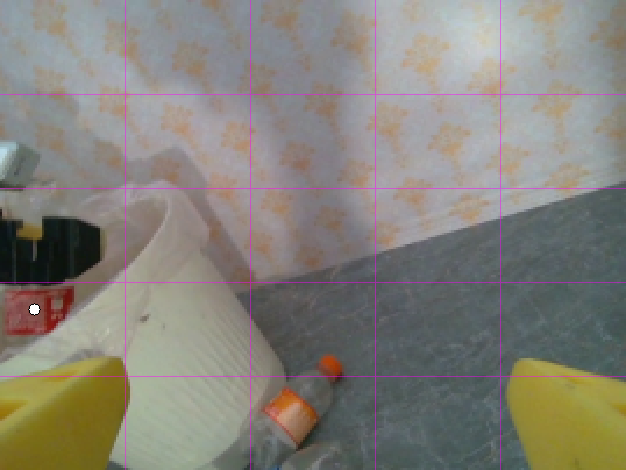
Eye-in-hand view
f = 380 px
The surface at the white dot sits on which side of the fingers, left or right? left
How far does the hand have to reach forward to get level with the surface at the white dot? 0.24m
